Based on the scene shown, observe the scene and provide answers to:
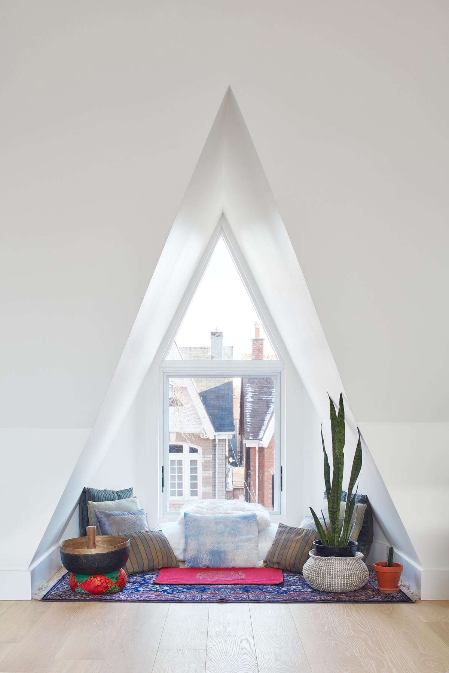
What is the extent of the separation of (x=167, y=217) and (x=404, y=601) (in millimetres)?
2578

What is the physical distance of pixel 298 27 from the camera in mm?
2686

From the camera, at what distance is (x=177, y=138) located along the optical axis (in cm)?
280

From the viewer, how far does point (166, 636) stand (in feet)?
9.63

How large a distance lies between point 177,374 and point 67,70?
10.3ft

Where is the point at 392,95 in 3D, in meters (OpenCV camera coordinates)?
(0.77, -1.11, 2.72)

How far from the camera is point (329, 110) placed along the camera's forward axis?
2.75m

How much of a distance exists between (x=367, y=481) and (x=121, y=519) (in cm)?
180

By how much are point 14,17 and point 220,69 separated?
95 cm

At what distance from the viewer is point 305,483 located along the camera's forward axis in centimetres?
523

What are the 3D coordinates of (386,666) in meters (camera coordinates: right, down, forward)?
(0.71, 1.44, 2.56)

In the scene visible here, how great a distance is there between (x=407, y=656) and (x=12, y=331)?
248 cm

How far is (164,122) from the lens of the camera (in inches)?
109

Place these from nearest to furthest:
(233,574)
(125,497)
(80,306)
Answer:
(80,306)
(233,574)
(125,497)

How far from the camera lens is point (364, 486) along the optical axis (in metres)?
4.25

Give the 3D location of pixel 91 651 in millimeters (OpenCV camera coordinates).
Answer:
(-618, 1470, 2742)

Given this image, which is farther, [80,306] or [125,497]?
[125,497]

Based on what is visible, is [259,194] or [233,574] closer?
[259,194]

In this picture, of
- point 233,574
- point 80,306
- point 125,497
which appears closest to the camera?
point 80,306

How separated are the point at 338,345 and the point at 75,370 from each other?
4.80ft

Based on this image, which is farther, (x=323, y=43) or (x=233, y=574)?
(x=233, y=574)

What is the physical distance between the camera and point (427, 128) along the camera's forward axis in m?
2.71

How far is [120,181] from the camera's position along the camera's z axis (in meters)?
2.85
